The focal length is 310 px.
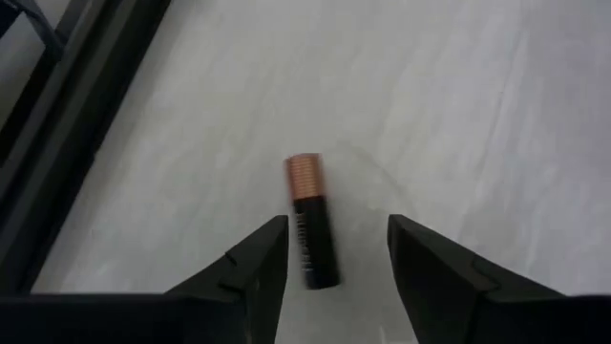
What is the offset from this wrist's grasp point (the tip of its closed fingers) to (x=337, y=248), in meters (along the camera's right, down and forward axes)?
(0.001, 0.008, 0.005)

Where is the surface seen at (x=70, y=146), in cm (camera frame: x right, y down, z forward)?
(-9.4, -1.1, 12.1)

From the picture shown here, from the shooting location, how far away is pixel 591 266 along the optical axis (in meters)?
0.108

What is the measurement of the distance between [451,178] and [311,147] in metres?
0.054

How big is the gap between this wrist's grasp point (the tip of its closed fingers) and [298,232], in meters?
0.014

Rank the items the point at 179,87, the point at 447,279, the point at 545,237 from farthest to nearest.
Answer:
the point at 179,87 → the point at 545,237 → the point at 447,279

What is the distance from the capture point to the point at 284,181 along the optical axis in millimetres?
121

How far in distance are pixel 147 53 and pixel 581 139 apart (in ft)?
0.587

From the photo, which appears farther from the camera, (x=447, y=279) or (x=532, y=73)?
(x=532, y=73)

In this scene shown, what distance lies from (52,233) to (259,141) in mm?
91

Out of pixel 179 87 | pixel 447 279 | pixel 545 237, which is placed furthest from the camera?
pixel 179 87

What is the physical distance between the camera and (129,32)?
0.128 metres

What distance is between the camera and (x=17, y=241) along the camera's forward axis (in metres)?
0.114

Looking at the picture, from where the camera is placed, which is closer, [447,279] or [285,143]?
[447,279]

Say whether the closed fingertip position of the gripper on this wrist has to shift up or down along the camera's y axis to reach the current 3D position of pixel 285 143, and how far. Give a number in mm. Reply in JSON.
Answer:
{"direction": "up", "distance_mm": 31}

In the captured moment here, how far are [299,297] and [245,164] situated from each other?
0.054 meters

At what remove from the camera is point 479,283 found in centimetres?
6.0

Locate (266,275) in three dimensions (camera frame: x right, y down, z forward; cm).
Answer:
(-1.0, 2.4, 7.4)

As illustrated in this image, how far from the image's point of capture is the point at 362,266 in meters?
0.113

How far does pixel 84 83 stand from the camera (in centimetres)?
12.0

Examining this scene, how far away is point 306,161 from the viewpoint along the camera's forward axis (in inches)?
4.31

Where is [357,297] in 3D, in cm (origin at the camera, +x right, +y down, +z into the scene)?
(1.8, 4.5, 11.2)

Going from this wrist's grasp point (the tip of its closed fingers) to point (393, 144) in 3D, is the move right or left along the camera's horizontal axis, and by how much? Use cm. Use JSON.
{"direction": "right", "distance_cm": 2.3}

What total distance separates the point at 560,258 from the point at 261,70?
0.438ft

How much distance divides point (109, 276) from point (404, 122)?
0.130 metres

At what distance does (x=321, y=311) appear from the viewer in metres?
0.112

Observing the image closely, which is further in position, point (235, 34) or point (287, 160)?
point (235, 34)
